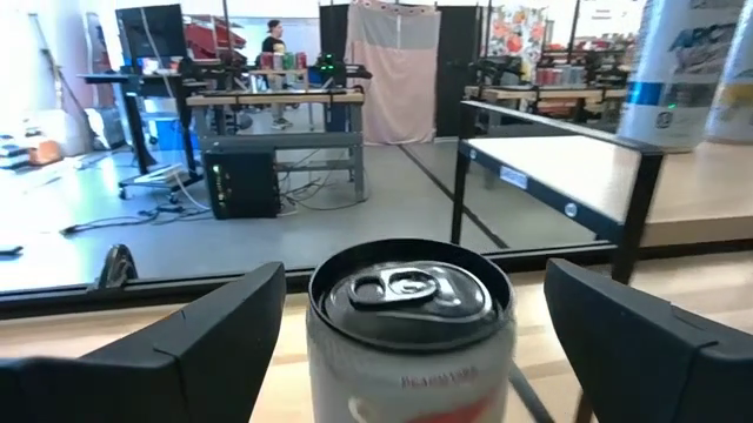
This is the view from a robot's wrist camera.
fingertip move to the can (cm; count right and up and forward as positive): [-0.2, -0.4, -2.2]
